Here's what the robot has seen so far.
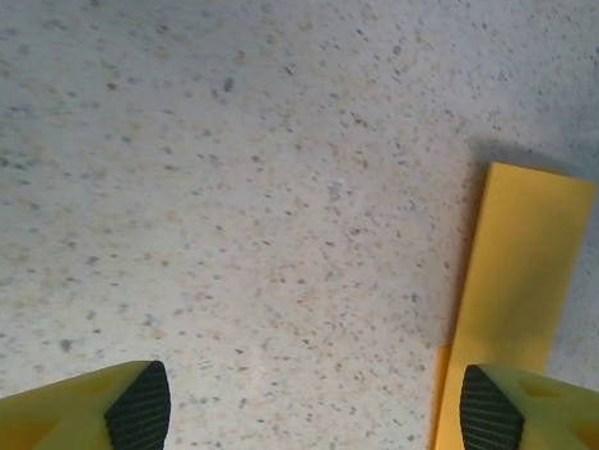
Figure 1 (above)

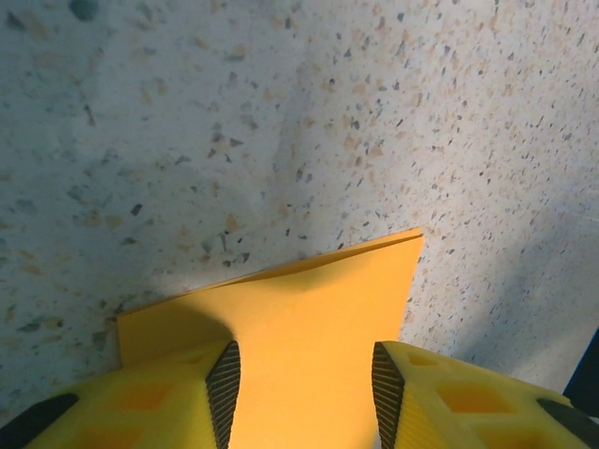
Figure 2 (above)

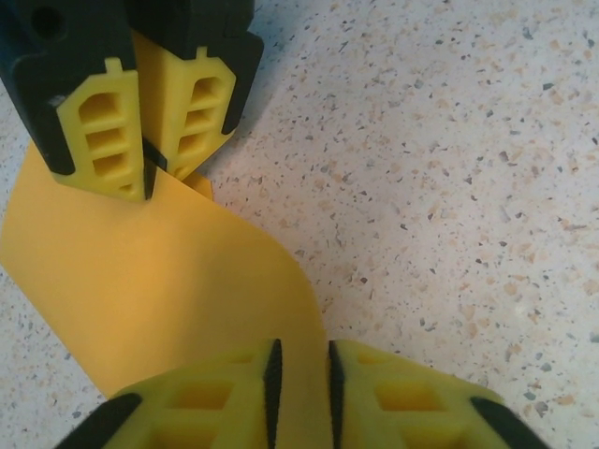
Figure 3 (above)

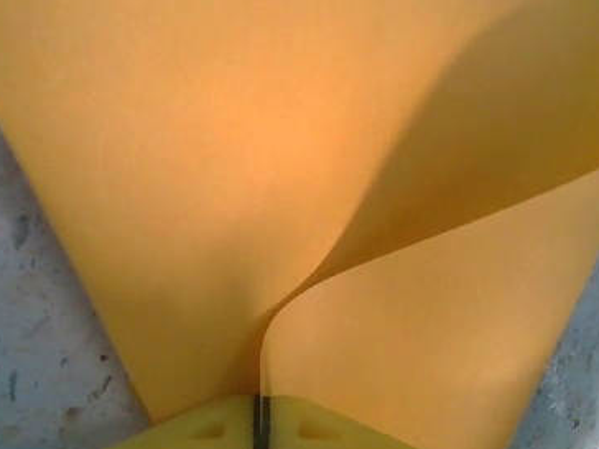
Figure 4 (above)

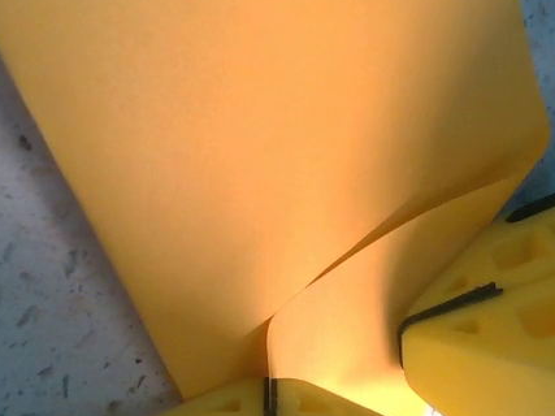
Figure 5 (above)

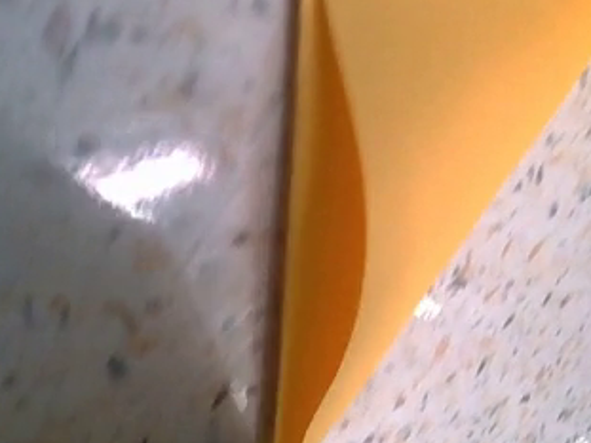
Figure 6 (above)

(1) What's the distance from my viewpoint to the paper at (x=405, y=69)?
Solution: 7.9 centimeters
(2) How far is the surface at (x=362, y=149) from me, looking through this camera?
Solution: 7.9 centimeters
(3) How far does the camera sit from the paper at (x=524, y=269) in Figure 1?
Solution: 27.6 centimeters
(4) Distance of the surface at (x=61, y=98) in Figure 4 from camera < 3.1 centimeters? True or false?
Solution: false
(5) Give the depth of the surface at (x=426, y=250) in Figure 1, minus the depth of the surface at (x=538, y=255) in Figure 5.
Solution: 14.1 centimeters
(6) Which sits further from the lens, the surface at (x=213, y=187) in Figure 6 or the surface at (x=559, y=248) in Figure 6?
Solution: the surface at (x=559, y=248) in Figure 6
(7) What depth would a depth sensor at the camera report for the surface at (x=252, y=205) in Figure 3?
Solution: 14.8 centimeters
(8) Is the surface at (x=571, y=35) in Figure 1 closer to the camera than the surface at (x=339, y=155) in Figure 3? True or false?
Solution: false
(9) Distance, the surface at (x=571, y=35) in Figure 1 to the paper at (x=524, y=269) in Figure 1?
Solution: 14.4 centimeters
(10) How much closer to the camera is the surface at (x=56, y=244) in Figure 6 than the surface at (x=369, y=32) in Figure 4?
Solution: 2.8 centimeters
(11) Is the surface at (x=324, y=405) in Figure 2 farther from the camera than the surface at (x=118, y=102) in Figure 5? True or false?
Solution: true
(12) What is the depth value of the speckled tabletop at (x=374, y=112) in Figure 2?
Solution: 9.3 centimeters
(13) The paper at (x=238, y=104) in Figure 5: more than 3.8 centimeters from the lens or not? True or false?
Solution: true
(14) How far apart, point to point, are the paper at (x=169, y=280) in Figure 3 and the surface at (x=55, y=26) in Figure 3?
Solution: 9.0 centimeters
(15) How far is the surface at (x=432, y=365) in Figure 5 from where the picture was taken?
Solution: 10.0 centimeters
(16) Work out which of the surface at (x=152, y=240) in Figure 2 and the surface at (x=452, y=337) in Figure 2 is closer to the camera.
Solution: the surface at (x=152, y=240) in Figure 2
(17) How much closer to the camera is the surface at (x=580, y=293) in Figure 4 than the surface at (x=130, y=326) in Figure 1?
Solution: 3.4 centimeters
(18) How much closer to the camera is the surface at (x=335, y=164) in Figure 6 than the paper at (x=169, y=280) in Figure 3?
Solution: 6.2 centimeters
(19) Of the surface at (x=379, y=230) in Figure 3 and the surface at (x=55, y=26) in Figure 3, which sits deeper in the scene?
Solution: the surface at (x=379, y=230) in Figure 3
